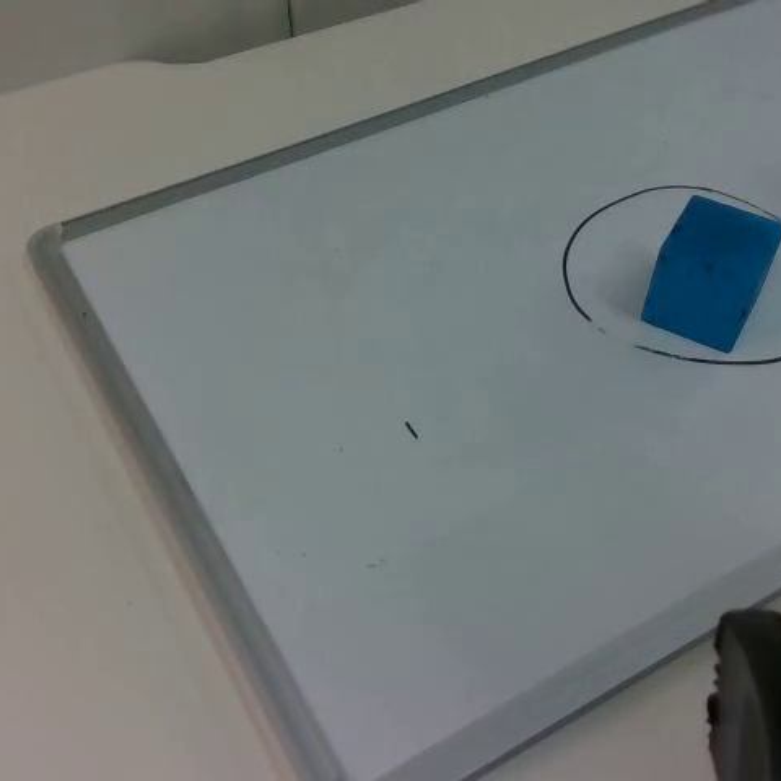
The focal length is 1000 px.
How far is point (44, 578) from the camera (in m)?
0.43
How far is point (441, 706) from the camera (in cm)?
39.3
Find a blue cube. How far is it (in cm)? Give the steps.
Position in the image: (718, 253)
Opposite edges: (685, 338), (735, 209)
Size in the image = sqrt((735 - 685)^2 + (338 - 209)^2) = 138 px
Real size: about 6.8 cm
Depth = focal length * real size / size in the image = 1000 * 6.8 / 138 = 49.3 cm
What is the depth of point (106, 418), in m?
0.49
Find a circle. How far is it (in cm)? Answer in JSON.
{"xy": [606, 264], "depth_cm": 55.6}
